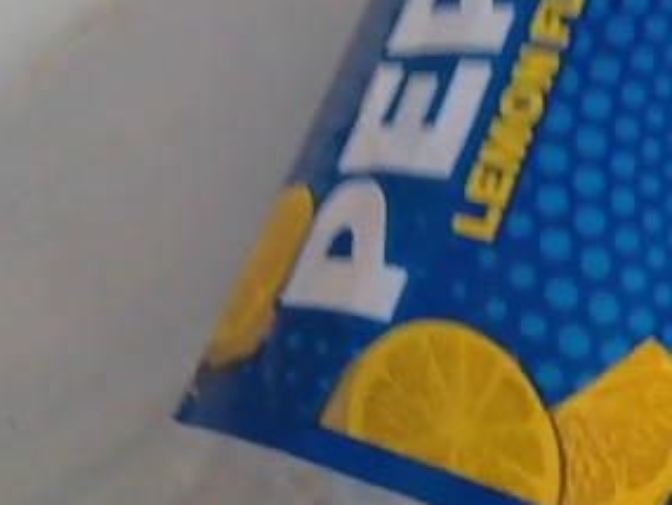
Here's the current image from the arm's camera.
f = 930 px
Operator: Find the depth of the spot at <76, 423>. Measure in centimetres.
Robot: 11.7
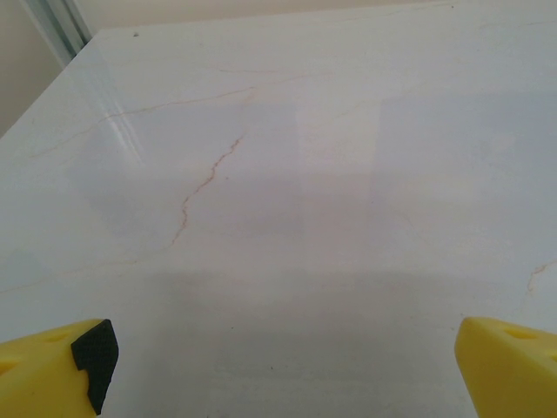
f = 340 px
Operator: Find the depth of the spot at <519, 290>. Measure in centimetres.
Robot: 15.5
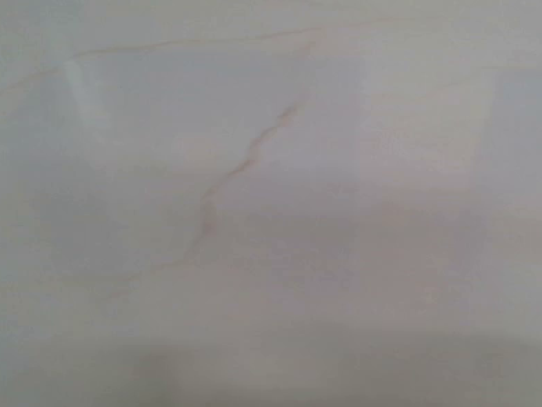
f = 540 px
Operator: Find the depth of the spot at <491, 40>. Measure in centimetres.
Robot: 28.1
